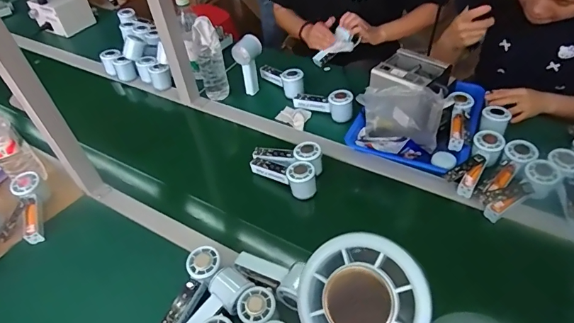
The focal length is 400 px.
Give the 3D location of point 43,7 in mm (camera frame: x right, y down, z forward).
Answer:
(-786, -498, 1289)

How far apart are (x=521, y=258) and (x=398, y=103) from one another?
0.365 metres

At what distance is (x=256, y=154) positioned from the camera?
0.853 meters

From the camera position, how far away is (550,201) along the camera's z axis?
713 millimetres

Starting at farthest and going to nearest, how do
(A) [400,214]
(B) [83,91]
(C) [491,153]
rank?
(B) [83,91], (A) [400,214], (C) [491,153]

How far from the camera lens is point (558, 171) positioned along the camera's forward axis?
729 mm

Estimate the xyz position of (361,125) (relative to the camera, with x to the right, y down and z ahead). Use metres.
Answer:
(0.168, -0.083, 0.904)

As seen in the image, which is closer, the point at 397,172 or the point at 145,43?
the point at 397,172

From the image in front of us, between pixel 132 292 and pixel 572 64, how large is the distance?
1120 mm

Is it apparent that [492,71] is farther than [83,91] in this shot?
No

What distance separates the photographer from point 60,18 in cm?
132.5

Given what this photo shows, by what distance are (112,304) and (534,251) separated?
76.6 cm

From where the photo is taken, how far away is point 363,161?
876mm

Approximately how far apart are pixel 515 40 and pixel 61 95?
4.400 ft

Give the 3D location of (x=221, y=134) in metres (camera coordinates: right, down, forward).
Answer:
(-0.193, -0.078, 1.172)

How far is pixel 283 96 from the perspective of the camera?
3.378 ft

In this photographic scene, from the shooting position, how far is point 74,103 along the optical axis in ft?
4.319

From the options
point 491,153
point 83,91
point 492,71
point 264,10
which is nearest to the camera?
point 491,153

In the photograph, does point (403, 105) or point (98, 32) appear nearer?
point (403, 105)

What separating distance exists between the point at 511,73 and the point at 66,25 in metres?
1.390

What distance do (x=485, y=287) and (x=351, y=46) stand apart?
703mm

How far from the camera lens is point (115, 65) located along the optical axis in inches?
44.24

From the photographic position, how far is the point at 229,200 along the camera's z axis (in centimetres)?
129.9
